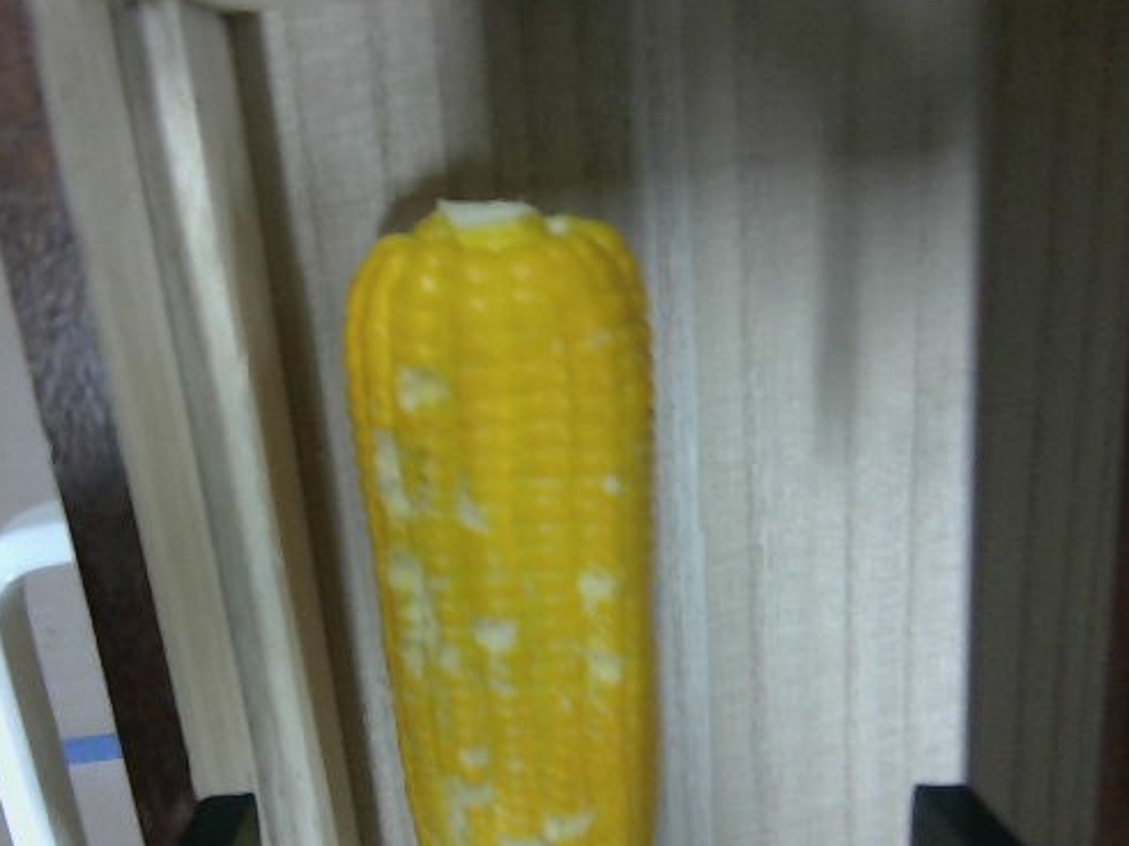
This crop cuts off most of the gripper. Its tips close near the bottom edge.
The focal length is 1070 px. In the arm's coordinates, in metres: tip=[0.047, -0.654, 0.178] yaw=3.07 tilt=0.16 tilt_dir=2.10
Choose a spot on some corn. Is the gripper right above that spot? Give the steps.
Corn: at (500, 341)
Spot straight below the gripper: (562, 762)
Error right in the picture ≈ -0.009 m
Error up in the picture ≈ 0.072 m
Picture right, in the arm's axes = (cos(yaw), sin(yaw)) = (cos(3.07), sin(3.07)) = (-0.997, 0.072)
Picture up, in the arm's axes = (-sin(yaw), cos(yaw)) = (-0.072, -0.997)
Move = error right × picture right + error up × picture up = -0.009 × (-0.997, 0.072) + 0.072 × (-0.072, -0.997) = (0.004, -0.072) m
Goal = tip + move = (0.047, -0.654) + (0.004, -0.072) = (0.051, -0.726) m
Distance to move = √(0.004² + (-0.072)²) = 0.072 m
Lined up (within 0.02 m)? 0.072 ≥ 0.02, so no
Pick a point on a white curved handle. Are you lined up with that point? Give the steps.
White curved handle: at (5, 686)
Spot straight below the gripper: (562, 762)
Error right in the picture ≈ -0.090 m
Error up in the picture ≈ 0.015 m
Picture right, in the arm's axes = (cos(yaw), sin(yaw)) = (cos(3.07), sin(3.07)) = (-0.997, 0.072)
Picture up, in the arm's axes = (-sin(yaw), cos(yaw)) = (-0.072, -0.997)
Move = error right × picture right + error up × picture up = -0.090 × (-0.997, 0.072) + 0.015 × (-0.072, -0.997) = (0.089, -0.021) m
Goal = tip + move = (0.047, -0.654) + (0.089, -0.021) = (0.136, -0.675) m
Distance to move = √(0.089² + (-0.021)²) = 0.091 m
Lined up (within 0.02 m)? 0.091 ≥ 0.02, so no
